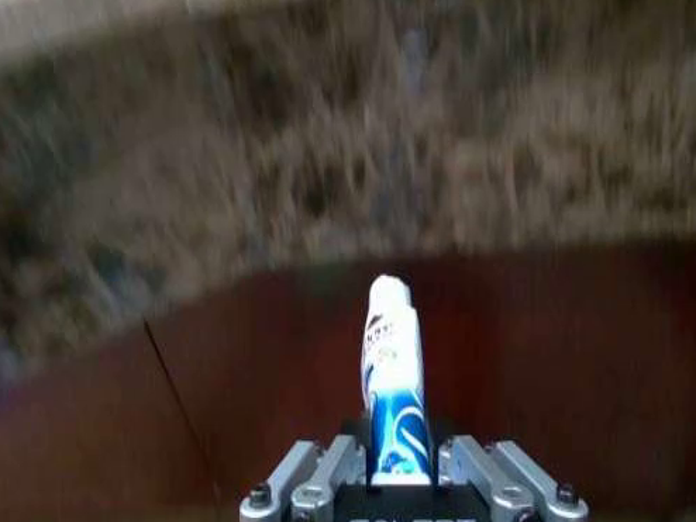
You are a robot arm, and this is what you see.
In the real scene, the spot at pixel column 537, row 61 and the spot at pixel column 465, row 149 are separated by 2.8 inches, point to point.
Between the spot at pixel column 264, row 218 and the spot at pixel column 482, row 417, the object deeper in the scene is the spot at pixel column 482, row 417.
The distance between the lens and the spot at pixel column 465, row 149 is 14.0 inches.
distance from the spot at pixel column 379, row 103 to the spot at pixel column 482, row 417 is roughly 13.1 inches
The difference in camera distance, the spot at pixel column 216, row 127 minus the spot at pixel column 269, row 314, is -6.0 inches.
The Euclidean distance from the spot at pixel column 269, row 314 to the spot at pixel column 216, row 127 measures 7.7 inches.
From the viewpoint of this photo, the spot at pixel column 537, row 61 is 12.2 inches away.
